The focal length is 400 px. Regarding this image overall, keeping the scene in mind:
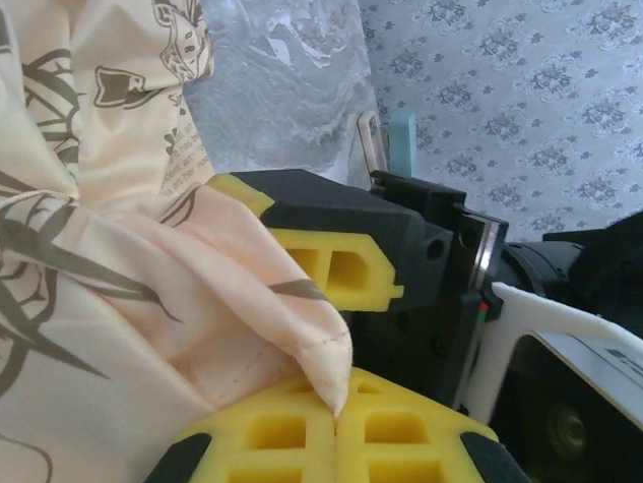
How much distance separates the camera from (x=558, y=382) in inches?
3.35

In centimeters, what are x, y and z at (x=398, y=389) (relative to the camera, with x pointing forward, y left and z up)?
(7.7, -1.5, -2.9)

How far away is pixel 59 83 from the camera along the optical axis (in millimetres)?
171

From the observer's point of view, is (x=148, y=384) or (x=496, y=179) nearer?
(x=148, y=384)

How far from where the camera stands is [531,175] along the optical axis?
615 millimetres

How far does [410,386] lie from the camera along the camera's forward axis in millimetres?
125

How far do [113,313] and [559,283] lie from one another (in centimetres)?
15.5

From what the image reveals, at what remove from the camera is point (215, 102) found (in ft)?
0.901

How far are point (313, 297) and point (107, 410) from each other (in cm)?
4.5

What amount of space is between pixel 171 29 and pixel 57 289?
178 millimetres

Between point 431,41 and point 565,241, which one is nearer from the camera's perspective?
point 565,241

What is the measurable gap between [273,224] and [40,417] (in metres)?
0.058

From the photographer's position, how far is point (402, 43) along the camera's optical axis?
1.910 ft

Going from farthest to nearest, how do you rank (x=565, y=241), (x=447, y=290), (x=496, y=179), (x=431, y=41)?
(x=496, y=179)
(x=431, y=41)
(x=565, y=241)
(x=447, y=290)

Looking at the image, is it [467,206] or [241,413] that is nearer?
[241,413]

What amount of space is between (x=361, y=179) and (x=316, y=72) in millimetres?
153

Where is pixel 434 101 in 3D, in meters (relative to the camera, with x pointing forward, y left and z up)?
(0.610, -0.174, 0.216)

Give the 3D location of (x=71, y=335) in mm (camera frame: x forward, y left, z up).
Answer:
(76, 48, -18)

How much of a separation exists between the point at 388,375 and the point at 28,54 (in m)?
0.190

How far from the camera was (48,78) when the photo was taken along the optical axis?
16.8 centimetres

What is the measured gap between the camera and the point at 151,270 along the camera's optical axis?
79mm

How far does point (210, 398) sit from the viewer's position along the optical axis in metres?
0.078

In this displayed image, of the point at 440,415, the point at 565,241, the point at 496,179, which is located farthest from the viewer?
the point at 496,179
